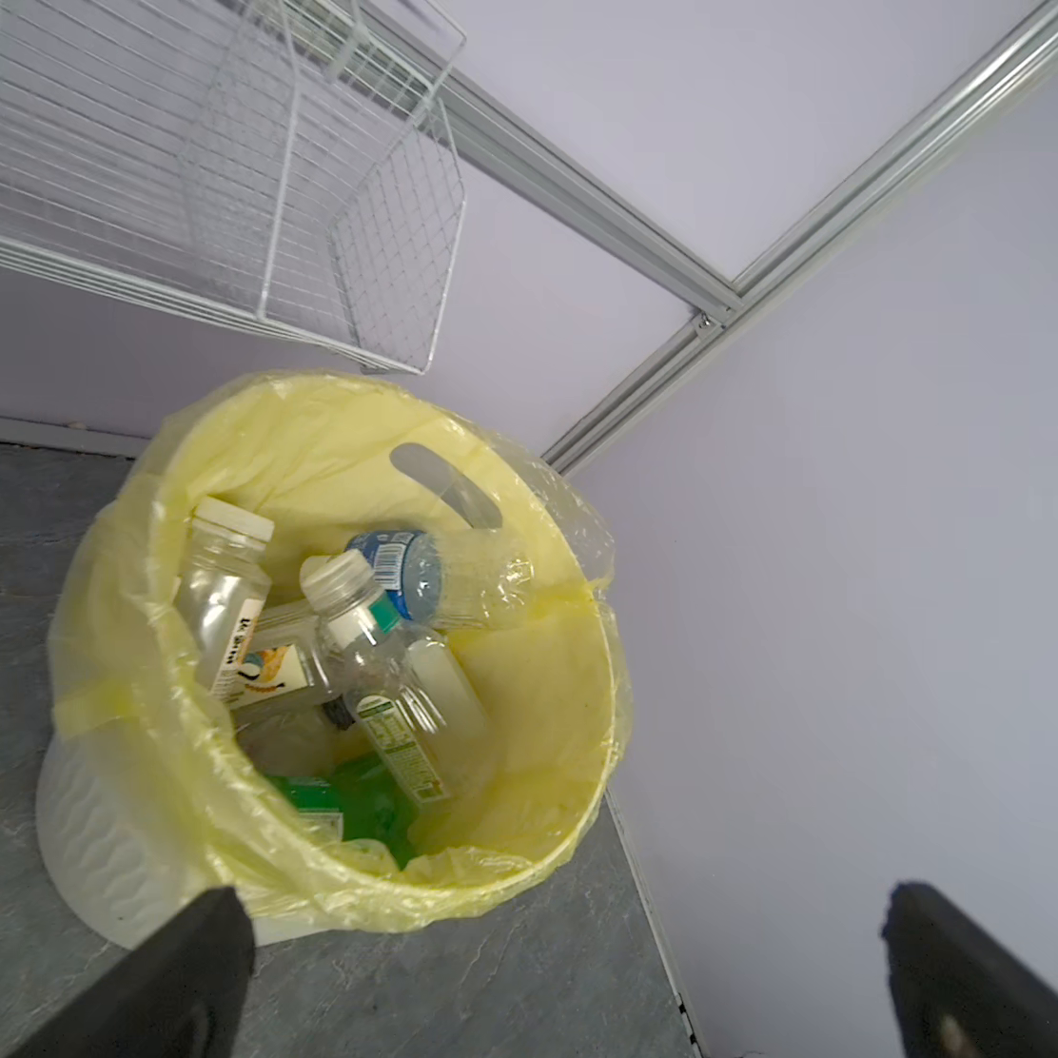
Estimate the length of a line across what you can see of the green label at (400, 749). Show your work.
Physical size ≈ 7.1 cm
Opposite edges: (370, 696), (431, 802)
Size in the image = √((431 − 370)² + (802 − 696)²) = 122 px
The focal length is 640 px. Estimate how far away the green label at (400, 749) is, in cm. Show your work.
Depth = focal length × physical size / size in the image = 640 × 7.1 / 122 = 37.2 cm
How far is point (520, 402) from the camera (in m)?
0.785
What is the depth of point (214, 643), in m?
0.336
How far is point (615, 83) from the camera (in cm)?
47.3
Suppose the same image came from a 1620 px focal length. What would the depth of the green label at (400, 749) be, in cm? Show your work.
Depth = focal length × physical size / size in the image = 1620 × 7.1 / 122 = 94.3 cm
